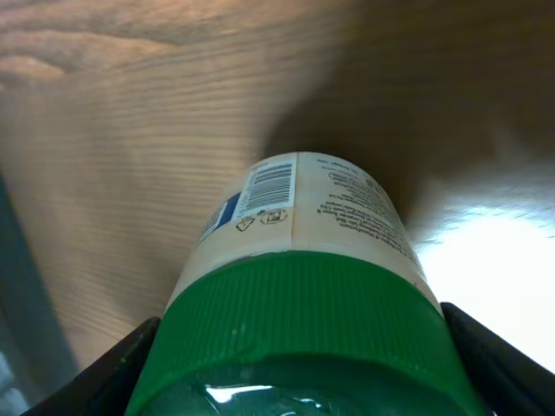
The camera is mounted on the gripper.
less depth (the spot at pixel (83, 280) vs the spot at pixel (485, 362)):
spot at pixel (485, 362)
spatial distance the spot at pixel (83, 280) to the spot at pixel (207, 166) (cm):
15
the spot at pixel (493, 369) depth value (cm):
6
the spot at pixel (207, 166) depth (from camera) (cm):
17
